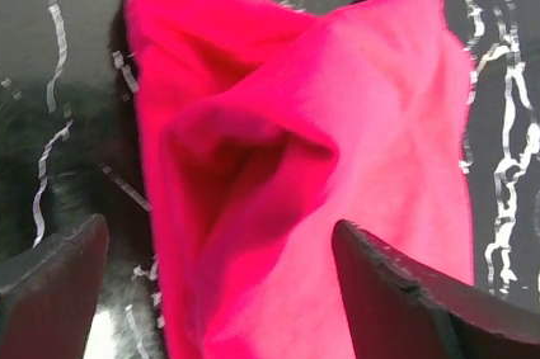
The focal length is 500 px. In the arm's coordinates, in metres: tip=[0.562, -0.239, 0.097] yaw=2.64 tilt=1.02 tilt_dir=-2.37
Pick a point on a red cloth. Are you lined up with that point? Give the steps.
Red cloth: at (289, 123)
Spot straight below the gripper: (162, 225)
Gap right in the picture ≈ 0.028 m
Gap up in the picture ≈ 0.036 m
Picture right, in the arm's axes = (cos(yaw), sin(yaw)) = (cos(2.64), sin(2.64)) = (-0.877, 0.481)
Picture up, in the arm's axes = (-sin(yaw), cos(yaw)) = (-0.481, -0.877)
Move = gap right × picture right + gap up × picture up = 0.028 × (-0.877, 0.481) + 0.036 × (-0.481, -0.877) = (-0.042, -0.018) m
New position = tip + move = (0.562, -0.239) + (-0.042, -0.018) = (0.520, -0.257) m
Distance to move = √((-0.042)² + (-0.018)²) = 0.046 m
Lined up (within 0.02 m)? 0.046 ≥ 0.02, so no
